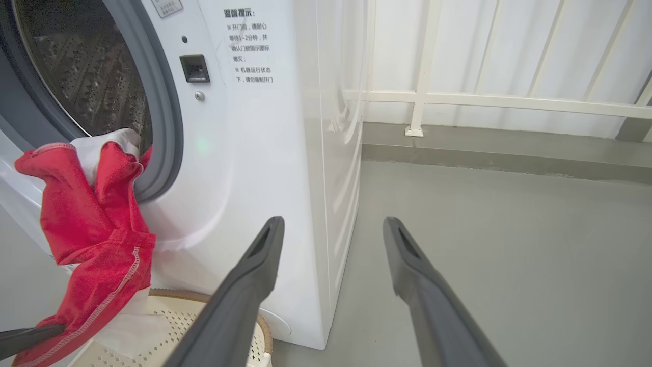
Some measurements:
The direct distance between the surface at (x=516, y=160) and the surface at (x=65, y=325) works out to 124.6 cm.
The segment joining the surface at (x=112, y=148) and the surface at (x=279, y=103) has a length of 23.7 cm.
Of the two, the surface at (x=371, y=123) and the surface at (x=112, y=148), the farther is the surface at (x=371, y=123).
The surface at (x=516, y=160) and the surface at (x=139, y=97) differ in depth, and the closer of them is the surface at (x=139, y=97).
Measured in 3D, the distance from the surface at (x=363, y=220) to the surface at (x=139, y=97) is 67.6 cm.
